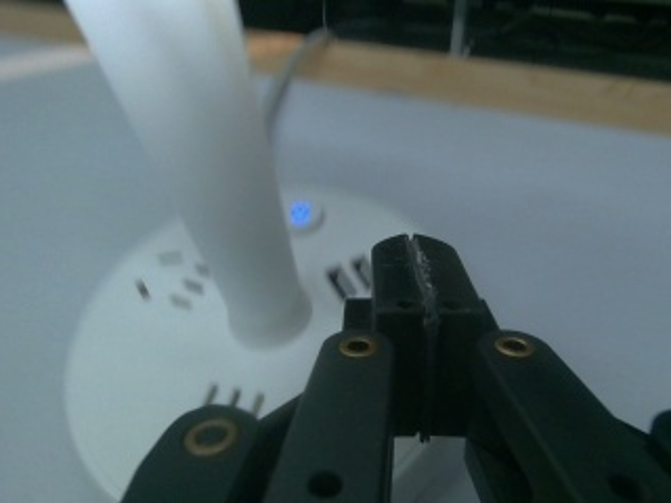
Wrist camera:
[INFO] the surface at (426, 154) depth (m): 0.231
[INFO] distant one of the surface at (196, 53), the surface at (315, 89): surface at (315, 89)
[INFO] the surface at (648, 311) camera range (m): 0.161
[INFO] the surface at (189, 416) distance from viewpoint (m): 0.062
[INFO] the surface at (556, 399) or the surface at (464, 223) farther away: surface at (464, 223)
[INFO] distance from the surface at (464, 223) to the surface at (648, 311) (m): 0.078
